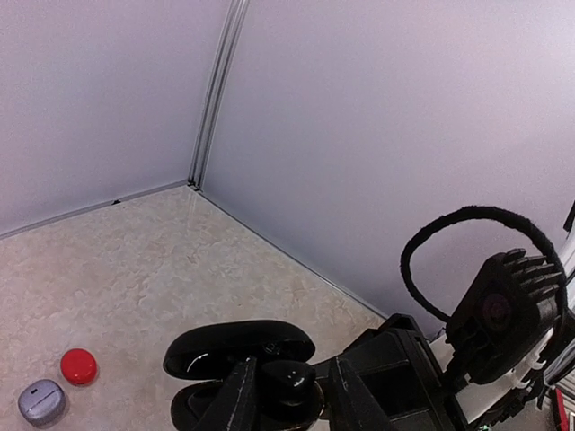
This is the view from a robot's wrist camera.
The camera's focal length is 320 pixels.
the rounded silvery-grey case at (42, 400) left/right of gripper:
left
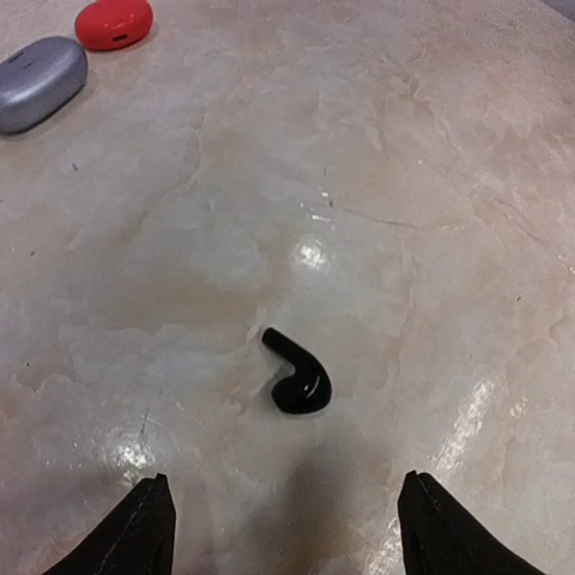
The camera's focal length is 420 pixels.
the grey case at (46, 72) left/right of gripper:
left
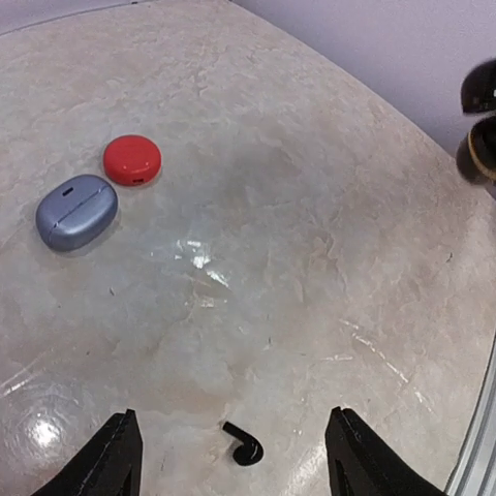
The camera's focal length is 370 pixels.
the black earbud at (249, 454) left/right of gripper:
right
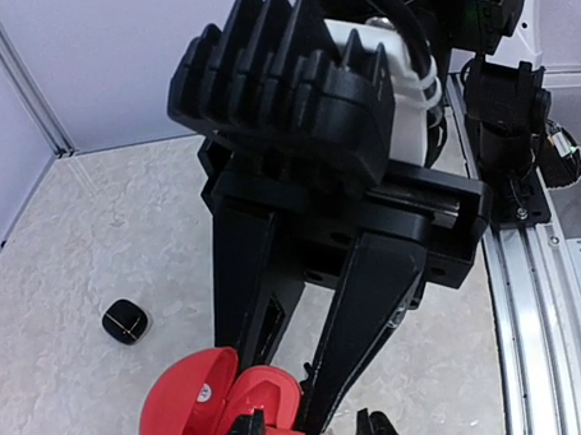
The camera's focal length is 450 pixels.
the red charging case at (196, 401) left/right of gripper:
left
